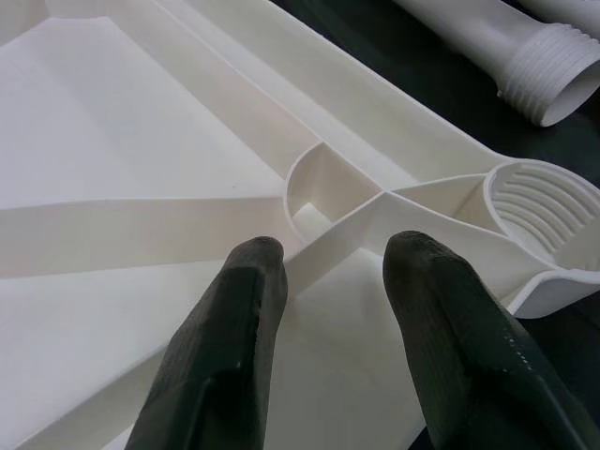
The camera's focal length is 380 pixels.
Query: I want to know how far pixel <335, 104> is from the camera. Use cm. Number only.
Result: 19.3
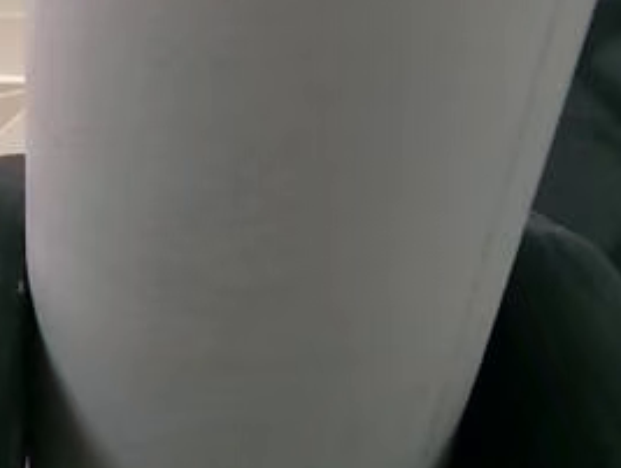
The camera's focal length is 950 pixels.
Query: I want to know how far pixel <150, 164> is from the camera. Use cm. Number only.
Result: 5.5
